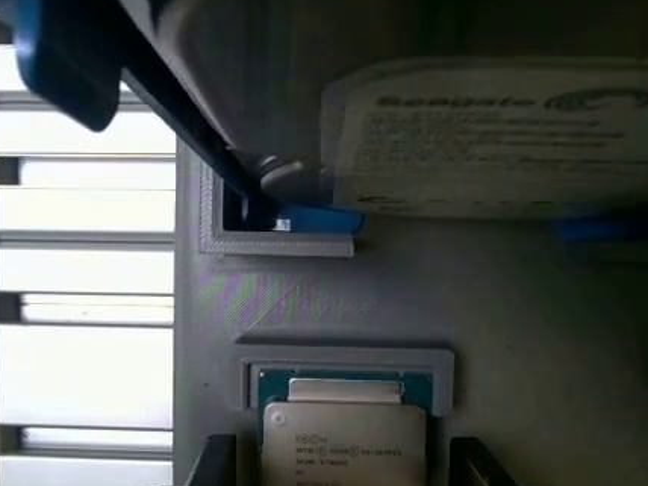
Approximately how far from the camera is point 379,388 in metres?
0.149

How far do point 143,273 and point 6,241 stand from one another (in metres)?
0.041

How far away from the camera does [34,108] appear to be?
0.168 meters

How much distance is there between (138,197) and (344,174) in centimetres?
9.6

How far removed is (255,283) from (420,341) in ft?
0.154

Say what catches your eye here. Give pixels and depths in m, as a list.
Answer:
- cpu (344, 473): 0.145 m
- hard drive (556, 140): 0.064 m

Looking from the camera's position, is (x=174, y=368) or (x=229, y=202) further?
(x=174, y=368)

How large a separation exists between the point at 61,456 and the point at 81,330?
3.8 cm

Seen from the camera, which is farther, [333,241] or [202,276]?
[202,276]

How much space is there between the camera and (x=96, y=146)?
16.8 centimetres

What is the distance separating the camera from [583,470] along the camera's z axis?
0.161 m

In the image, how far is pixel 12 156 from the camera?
0.168 meters

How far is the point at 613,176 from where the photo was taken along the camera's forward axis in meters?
0.086

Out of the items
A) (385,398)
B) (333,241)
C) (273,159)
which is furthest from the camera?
(385,398)

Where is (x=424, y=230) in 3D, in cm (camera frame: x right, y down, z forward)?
(2.7, -0.3, 16.2)

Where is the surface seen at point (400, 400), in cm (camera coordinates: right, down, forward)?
(1.9, 3.9, 14.8)

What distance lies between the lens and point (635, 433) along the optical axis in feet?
0.529

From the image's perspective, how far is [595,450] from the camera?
0.161m
